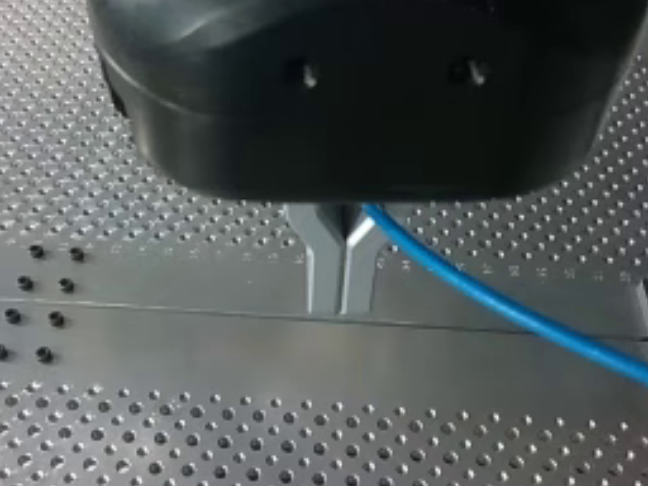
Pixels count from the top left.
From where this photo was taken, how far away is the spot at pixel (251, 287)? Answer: About 0.555 meters.
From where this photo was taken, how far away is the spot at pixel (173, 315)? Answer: About 0.535 meters.
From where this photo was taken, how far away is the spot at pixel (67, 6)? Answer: About 0.786 meters.
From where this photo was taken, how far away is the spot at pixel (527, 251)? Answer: About 0.593 meters.
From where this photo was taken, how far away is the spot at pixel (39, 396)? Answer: About 0.486 meters.
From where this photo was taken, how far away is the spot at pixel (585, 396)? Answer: About 0.511 meters.
